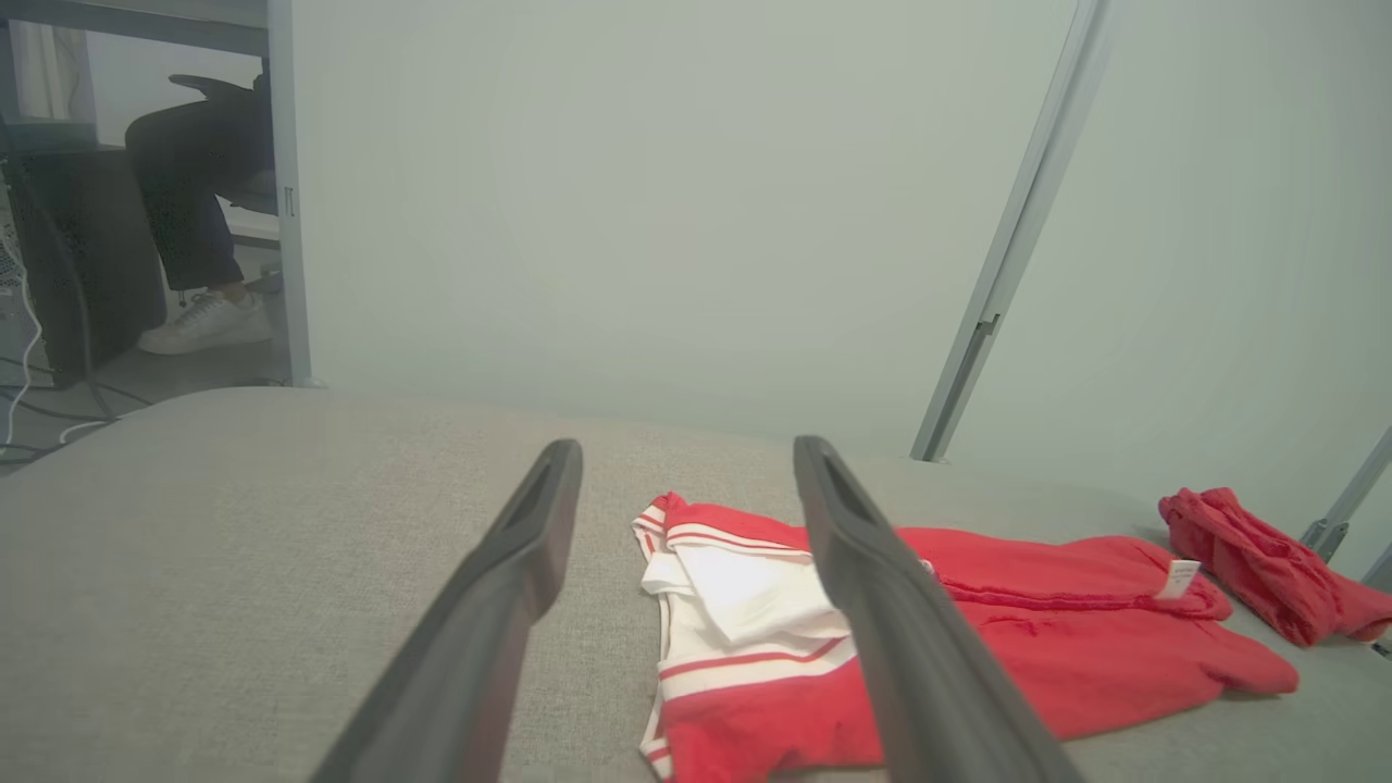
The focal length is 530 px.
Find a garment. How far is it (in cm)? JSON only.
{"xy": [200, 145], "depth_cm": 127.2}
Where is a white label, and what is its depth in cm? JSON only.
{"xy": [1181, 567], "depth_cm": 34.4}
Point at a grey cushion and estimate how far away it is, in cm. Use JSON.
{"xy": [239, 539], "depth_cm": 28.3}
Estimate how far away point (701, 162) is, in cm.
67.8
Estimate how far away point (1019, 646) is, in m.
0.300
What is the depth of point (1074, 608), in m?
0.340
